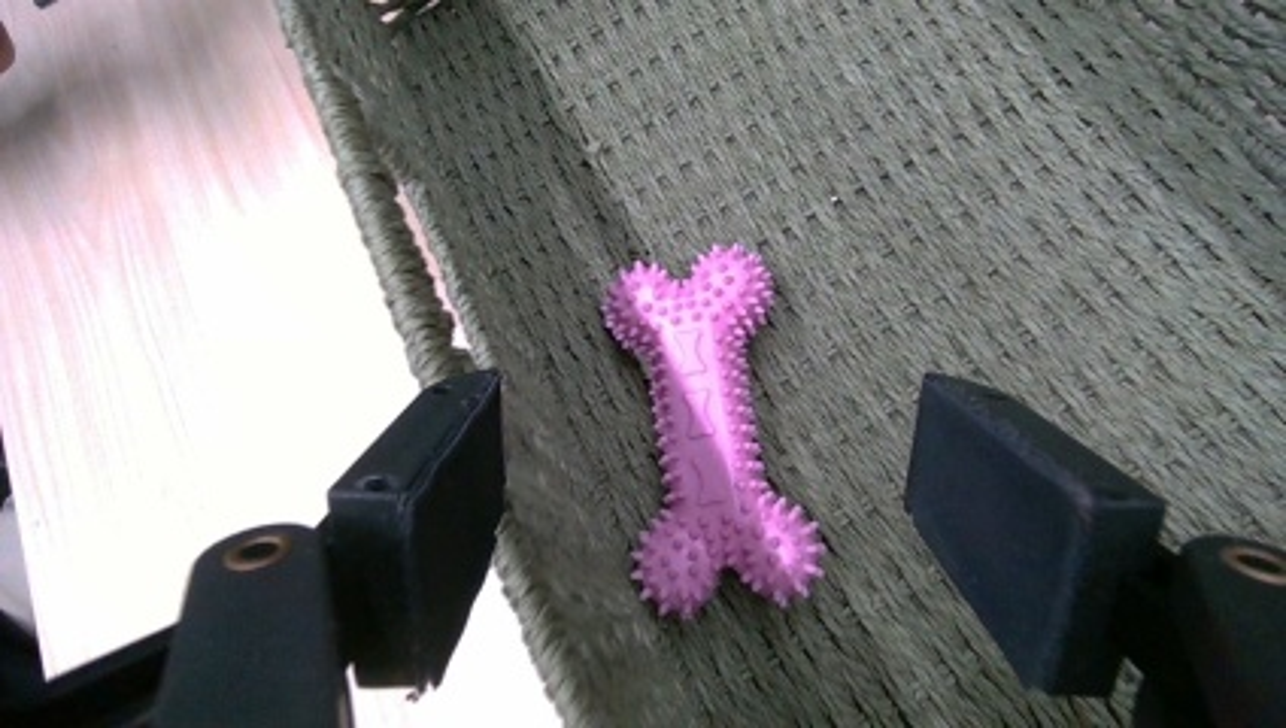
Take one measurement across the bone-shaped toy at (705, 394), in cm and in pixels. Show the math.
Real size ≈ 9.7 cm
Edges: (690, 271), (728, 569)
Apparent size = √((728 − 690)² + (569 − 271)²) = 300 px
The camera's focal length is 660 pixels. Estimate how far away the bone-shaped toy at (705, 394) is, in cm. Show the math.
Depth = focal length × real size / apparent size = 660 × 9.7 / 300 = 21.3 cm
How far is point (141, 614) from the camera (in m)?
0.263
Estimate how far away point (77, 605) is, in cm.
27.0
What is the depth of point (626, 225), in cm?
26.3
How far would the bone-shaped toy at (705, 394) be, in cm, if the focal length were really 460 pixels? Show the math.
Depth = focal length × real size / apparent size = 460 × 9.7 / 300 = 14.9 cm
